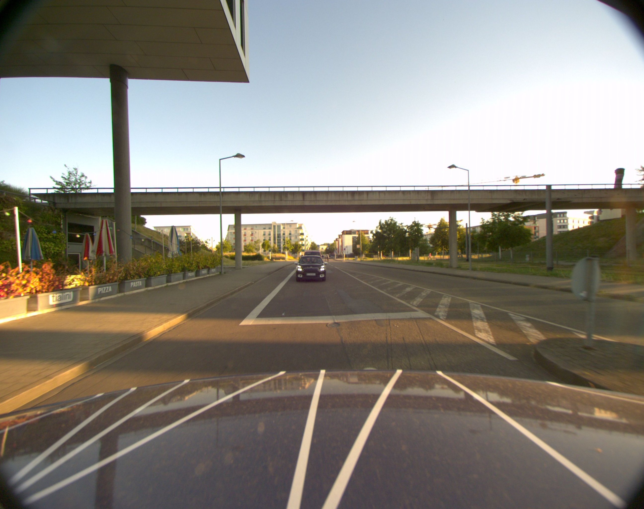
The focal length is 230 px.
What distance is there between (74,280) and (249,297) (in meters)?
5.01

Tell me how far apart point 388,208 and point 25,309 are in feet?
70.4

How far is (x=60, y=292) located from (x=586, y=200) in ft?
116

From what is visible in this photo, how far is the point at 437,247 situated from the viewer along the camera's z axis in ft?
191

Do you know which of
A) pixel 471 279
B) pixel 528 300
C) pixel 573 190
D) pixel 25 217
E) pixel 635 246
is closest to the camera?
pixel 528 300

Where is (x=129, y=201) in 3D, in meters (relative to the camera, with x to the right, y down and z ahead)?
(-9.51, -2.70, 11.08)

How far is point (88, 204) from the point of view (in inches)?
740

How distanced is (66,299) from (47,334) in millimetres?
2001

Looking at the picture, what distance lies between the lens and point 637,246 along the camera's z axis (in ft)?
91.9

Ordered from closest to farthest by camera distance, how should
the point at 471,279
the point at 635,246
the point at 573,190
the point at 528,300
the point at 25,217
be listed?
1. the point at 528,300
2. the point at 471,279
3. the point at 25,217
4. the point at 573,190
5. the point at 635,246

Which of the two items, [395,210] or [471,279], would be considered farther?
[395,210]

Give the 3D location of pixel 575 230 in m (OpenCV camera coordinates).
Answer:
(39.91, -4.28, 35.73)

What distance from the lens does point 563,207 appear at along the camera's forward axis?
2273 centimetres

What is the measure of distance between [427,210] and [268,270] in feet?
52.7

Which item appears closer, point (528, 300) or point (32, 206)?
point (528, 300)

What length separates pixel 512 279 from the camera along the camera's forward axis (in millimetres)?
13072

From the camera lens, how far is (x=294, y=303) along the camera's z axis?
7.65m

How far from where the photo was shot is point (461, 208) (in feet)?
74.3

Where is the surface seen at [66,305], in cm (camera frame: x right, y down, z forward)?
(-694, 129, 611)

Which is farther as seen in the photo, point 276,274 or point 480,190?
point 480,190

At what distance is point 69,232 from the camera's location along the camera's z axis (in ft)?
63.7

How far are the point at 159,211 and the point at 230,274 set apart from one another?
34.0 feet

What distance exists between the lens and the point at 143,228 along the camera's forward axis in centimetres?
2891
